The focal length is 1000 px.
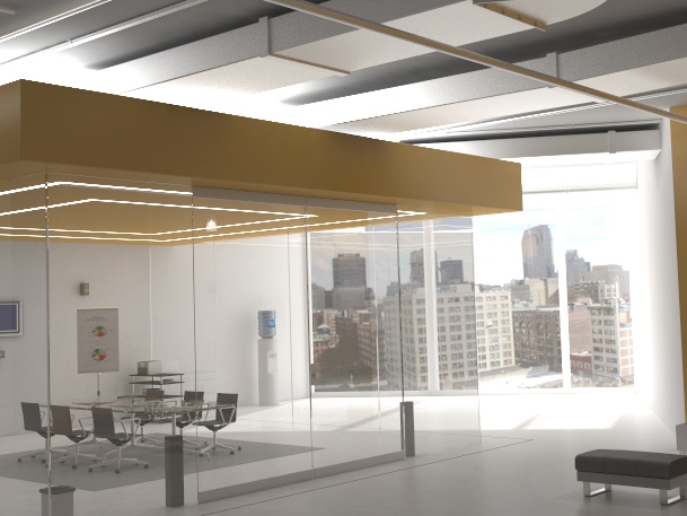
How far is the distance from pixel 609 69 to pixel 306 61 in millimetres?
2796

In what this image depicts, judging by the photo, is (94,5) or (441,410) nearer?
(94,5)

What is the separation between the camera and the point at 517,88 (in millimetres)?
9761

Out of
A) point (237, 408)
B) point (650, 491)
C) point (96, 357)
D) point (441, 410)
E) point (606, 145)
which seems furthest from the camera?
point (606, 145)

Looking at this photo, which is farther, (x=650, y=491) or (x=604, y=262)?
(x=604, y=262)

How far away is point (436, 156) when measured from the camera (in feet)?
42.4

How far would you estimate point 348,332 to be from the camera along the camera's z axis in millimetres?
12224

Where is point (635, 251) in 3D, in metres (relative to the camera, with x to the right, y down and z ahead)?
(5.73, -0.13, 19.50)

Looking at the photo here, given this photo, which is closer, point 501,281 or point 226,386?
point 226,386

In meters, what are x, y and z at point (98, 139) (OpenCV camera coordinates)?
(-2.21, -1.07, 9.09)

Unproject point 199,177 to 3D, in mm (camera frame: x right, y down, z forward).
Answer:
(-1431, -796, 9944)

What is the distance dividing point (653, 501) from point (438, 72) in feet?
16.3

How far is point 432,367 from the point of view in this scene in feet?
44.1

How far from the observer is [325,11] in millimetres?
6162

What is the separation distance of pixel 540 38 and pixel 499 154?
208 inches

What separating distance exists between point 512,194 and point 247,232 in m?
4.76

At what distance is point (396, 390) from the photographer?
1286 centimetres

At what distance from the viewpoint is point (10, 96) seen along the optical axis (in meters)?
8.64

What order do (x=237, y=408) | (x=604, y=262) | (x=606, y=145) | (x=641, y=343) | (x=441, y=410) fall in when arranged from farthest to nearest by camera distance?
(x=604, y=262) > (x=641, y=343) > (x=606, y=145) > (x=441, y=410) > (x=237, y=408)

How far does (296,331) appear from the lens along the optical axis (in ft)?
37.9

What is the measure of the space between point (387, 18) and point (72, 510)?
528cm

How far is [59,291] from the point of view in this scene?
30.4 ft

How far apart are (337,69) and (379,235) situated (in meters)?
4.05
